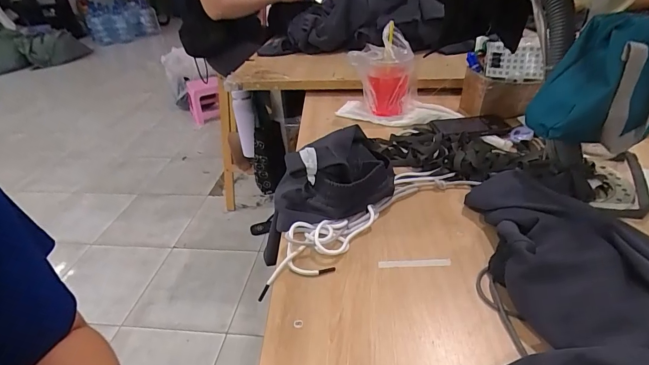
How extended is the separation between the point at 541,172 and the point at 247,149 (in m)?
1.025

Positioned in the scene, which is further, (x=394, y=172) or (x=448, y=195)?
(x=394, y=172)

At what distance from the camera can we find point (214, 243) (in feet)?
5.608

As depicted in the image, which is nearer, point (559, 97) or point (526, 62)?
point (559, 97)

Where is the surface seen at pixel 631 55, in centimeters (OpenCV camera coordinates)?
(36.6, -15.1, 43.9)

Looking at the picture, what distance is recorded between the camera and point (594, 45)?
0.468 metres

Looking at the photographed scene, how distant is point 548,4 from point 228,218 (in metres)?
1.591

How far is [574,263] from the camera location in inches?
16.46

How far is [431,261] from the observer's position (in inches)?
20.39

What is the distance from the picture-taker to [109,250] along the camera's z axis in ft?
5.627

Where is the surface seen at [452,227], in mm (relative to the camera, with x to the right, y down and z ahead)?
(194, 68, 567)

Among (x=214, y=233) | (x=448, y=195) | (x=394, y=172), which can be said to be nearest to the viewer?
(x=448, y=195)

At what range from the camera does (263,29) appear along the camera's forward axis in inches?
62.65

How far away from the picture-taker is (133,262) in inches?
65.71

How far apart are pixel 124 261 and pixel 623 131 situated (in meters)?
1.801

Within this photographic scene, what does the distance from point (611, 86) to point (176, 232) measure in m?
1.748

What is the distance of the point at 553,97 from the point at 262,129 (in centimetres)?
103.0

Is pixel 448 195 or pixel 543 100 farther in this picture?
pixel 448 195

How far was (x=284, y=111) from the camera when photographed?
1294 mm

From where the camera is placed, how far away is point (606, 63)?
456mm

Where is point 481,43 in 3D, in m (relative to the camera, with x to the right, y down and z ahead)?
(0.359, -0.319, 0.848)

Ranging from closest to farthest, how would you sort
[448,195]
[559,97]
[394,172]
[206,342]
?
[559,97]
[448,195]
[394,172]
[206,342]

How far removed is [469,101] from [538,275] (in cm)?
57.1
